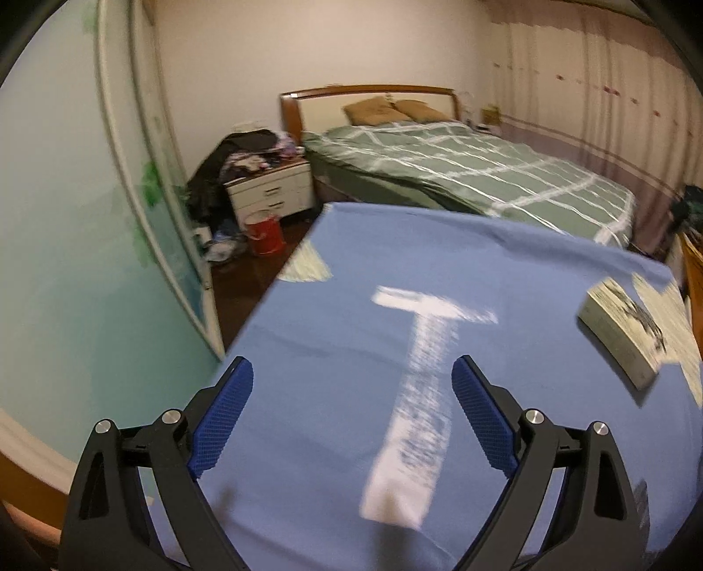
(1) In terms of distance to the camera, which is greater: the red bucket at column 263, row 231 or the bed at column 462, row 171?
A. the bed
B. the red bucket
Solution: B
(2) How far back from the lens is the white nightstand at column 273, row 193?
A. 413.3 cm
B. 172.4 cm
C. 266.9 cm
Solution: B
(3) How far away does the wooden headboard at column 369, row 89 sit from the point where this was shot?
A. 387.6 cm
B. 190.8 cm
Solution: B
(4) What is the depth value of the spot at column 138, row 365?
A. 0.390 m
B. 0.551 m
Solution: A
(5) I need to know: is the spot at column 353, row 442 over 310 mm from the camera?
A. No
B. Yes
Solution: A
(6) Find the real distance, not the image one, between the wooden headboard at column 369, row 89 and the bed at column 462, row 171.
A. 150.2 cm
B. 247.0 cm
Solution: A
